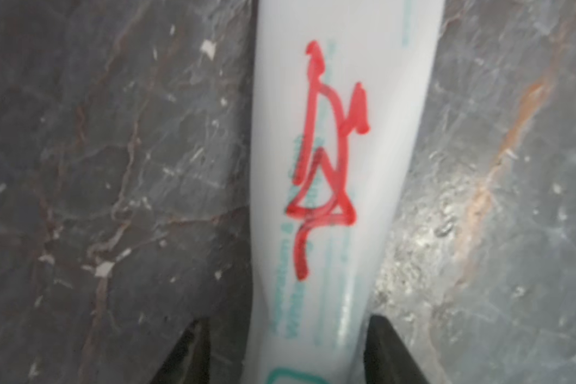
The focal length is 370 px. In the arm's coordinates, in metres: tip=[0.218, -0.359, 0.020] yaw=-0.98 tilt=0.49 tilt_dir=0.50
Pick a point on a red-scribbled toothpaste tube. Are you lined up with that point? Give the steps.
Red-scribbled toothpaste tube: at (346, 76)
Going straight down, the gripper lands at: (283, 348)
Offset right in the picture ≈ 0.014 m
Offset up in the picture ≈ 0.064 m
Picture right, in the arm's axes = (cos(yaw), sin(yaw)) = (cos(-0.98), sin(-0.98)) = (0.557, -0.830)
Picture up, in the arm's axes = (-sin(yaw), cos(yaw)) = (0.830, 0.557)
Move = offset right × picture right + offset up × picture up = 0.014 × (0.557, -0.830) + 0.064 × (0.830, 0.557) = (0.061, 0.024) m
New position = tip + move = (0.218, -0.359) + (0.061, 0.024) = (0.279, -0.335) m
Distance to move = √(0.061² + 0.024²) = 0.066 m
Lined up (within 0.02 m)? 0.066 ≥ 0.02, so no
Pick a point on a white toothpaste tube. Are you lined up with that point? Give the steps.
White toothpaste tube: at (346, 10)
Going straight down, the gripper lands at: (283, 348)
Offset right in the picture ≈ 0.015 m
Offset up in the picture ≈ 0.079 m
Picture right, in the arm's axes = (cos(yaw), sin(yaw)) = (cos(-0.98), sin(-0.98)) = (0.557, -0.830)
Picture up, in the arm's axes = (-sin(yaw), cos(yaw)) = (0.830, 0.557)
Move = offset right × picture right + offset up × picture up = 0.015 × (0.557, -0.830) + 0.079 × (0.830, 0.557) = (0.074, 0.032) m
New position = tip + move = (0.218, -0.359) + (0.074, 0.032) = (0.292, -0.327) m
Distance to move = √(0.074² + 0.032²) = 0.081 m
Lined up (within 0.02 m)? 0.081 ≥ 0.02, so no
